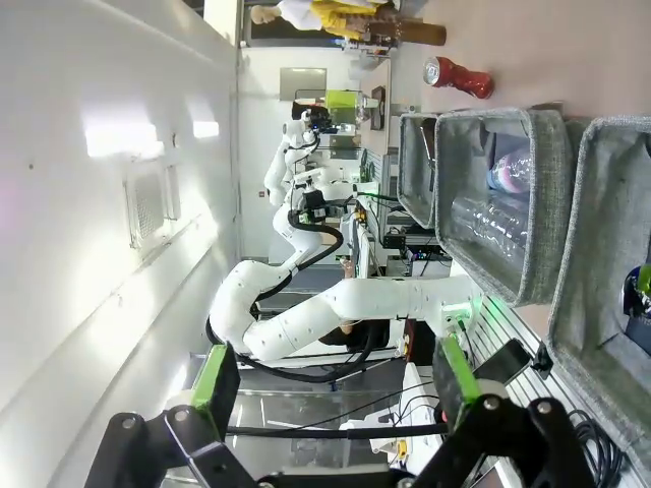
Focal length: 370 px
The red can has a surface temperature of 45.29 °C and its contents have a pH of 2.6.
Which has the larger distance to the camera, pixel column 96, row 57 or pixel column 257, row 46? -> pixel column 257, row 46
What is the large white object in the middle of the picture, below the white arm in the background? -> It is a white robot arm with a black cable running along it.
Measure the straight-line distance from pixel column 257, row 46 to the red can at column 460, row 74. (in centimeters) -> 587 cm
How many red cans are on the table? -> One
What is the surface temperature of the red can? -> 45.29 °C
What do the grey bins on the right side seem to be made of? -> Grey fabric
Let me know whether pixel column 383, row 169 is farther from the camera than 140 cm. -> yes
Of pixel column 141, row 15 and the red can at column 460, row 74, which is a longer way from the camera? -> pixel column 141, row 15
